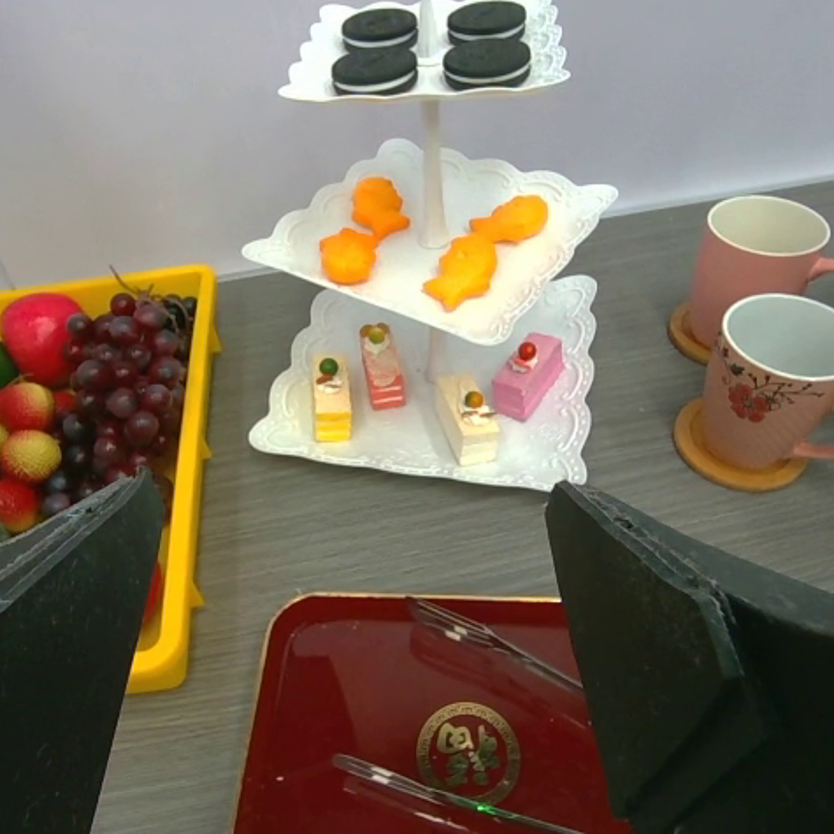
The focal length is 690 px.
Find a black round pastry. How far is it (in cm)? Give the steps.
Location: (490, 62)
Edge pixels: (443, 65), (531, 61)
Size in the image = √((531 − 443)² + (65 − 61)²) = 88 px
Real size ≈ 4.4 cm
Depth = focal length × real size ÷ size in the image = 690 × 4.4 ÷ 88 = 34.5 cm
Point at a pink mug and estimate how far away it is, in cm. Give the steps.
Location: (787, 352)
Edge pixels: (793, 296), (809, 457)
Size in the image = √((809 − 793)² + (457 − 296)²) = 162 px
Real size ≈ 10.6 cm
Depth = focal length × real size ÷ size in the image = 690 × 10.6 ÷ 162 = 45.1 cm
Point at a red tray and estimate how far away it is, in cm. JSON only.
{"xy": [359, 680], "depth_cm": 40.4}
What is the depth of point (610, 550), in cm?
11.5
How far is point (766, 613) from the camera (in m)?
0.075
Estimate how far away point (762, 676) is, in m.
0.073
